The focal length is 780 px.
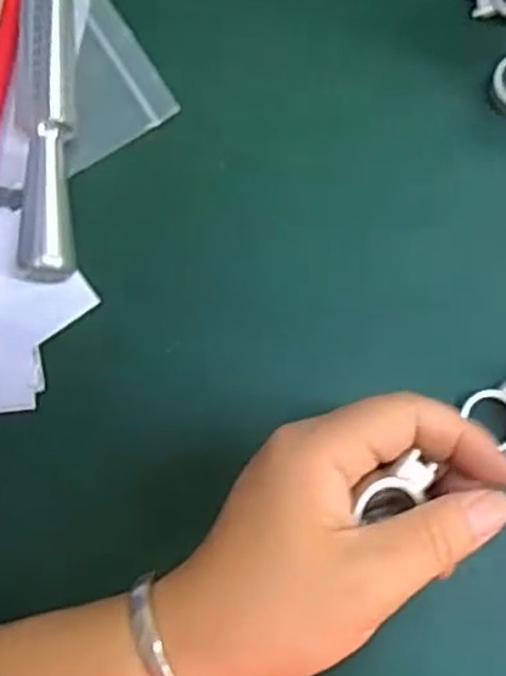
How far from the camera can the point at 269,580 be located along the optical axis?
220 millimetres

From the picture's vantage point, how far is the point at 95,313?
33.1 cm

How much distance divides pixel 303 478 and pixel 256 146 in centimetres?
16.7

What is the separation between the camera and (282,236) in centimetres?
33.7

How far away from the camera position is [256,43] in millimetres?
351

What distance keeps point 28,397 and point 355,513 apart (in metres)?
0.15

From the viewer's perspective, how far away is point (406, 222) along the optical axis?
340mm

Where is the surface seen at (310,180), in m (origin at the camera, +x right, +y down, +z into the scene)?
(0.025, -0.067, 0.340)

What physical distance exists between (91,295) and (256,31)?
0.442ft

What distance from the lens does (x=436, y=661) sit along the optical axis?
0.990ft

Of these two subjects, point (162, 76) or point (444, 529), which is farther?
point (162, 76)

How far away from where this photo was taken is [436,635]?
30.4 centimetres

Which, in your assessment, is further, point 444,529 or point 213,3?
point 213,3

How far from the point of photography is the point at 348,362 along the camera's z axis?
33.5 cm

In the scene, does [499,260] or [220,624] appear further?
[499,260]

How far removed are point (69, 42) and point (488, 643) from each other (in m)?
0.30

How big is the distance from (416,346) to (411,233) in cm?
4.9

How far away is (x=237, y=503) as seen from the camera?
0.24m

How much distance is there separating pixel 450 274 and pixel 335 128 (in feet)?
0.26

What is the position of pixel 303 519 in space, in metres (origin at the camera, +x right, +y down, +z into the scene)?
(0.015, 0.053, 0.225)

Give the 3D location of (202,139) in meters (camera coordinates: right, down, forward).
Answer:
(-0.021, -0.083, 0.343)
